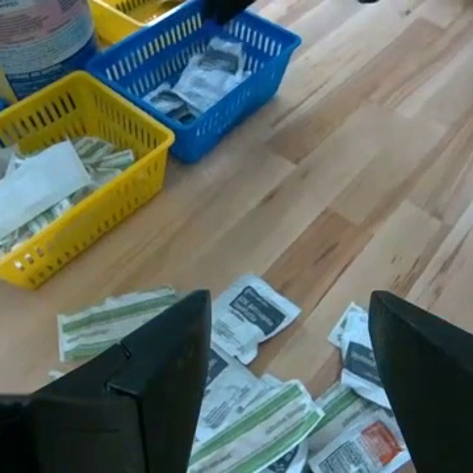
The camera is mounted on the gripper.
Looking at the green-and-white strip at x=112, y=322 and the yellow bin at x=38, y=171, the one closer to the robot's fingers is the green-and-white strip.
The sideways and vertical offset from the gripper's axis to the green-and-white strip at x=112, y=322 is 103 mm left and 93 mm down.
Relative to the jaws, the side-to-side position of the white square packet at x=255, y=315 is 8 mm left.
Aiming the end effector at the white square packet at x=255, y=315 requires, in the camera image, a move down.
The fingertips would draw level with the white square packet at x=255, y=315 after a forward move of 157 mm.
